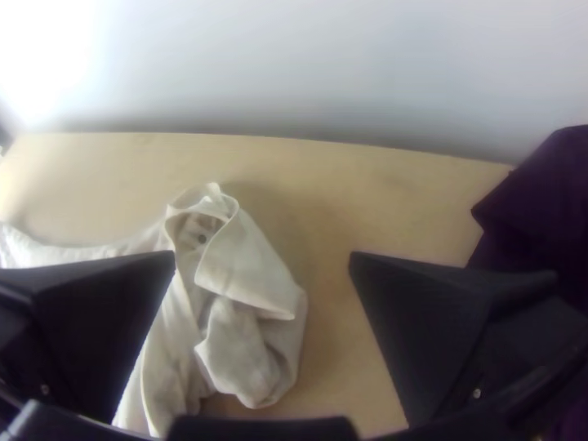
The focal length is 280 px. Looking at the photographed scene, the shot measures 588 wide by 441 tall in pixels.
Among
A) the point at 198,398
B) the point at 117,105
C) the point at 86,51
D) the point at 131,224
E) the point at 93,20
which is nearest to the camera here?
the point at 198,398

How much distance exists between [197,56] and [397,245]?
35.6 cm

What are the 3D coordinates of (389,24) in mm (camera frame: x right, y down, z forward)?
(112, -207, 237)

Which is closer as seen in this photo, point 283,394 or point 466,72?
point 283,394

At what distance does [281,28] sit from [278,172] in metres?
0.182

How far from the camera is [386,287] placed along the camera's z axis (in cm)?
8.6

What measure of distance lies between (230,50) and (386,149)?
9.52 inches

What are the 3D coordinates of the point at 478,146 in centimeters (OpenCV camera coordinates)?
(27.8, -9.8, 34.0)

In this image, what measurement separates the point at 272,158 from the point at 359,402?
0.223 meters

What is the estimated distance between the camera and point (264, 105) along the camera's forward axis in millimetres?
393

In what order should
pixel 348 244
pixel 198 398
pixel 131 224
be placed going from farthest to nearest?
pixel 131 224 → pixel 348 244 → pixel 198 398

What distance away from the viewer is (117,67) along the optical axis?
0.373 meters

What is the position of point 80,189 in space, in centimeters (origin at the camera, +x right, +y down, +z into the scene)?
(-28.3, -3.4, 29.4)

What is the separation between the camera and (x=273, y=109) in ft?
1.297

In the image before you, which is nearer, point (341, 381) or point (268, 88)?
point (341, 381)

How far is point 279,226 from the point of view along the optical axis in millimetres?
229

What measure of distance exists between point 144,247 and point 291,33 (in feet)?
0.944

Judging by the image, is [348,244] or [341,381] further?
[348,244]

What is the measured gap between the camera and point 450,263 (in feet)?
0.625

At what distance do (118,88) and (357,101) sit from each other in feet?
1.456

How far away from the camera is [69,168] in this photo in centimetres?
32.2

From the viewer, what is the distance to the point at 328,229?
221 mm

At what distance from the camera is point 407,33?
240mm
